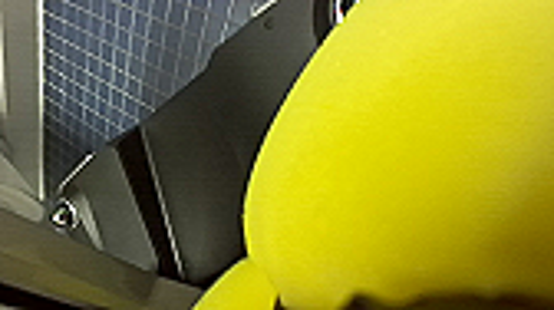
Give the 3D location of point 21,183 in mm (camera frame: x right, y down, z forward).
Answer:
(-715, 74, 825)

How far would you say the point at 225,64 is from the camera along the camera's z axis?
0.941 ft

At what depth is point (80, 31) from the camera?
78.5 cm

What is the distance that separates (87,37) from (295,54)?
2.570 ft

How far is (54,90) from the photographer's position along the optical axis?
0.91 meters

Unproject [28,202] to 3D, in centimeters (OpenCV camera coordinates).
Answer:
(-61.0, 11.5, 72.3)

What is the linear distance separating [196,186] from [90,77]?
654 mm

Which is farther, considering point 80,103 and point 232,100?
point 80,103

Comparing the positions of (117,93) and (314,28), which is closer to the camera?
(314,28)

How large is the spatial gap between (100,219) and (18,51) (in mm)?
736

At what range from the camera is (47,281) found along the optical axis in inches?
7.01

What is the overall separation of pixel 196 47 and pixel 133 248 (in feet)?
1.43

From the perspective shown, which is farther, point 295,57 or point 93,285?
point 295,57

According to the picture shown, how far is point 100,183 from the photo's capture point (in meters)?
0.44

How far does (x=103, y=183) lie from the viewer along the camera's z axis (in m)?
0.43

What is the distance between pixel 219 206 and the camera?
36.2 centimetres

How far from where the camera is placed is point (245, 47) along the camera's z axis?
27.1 cm
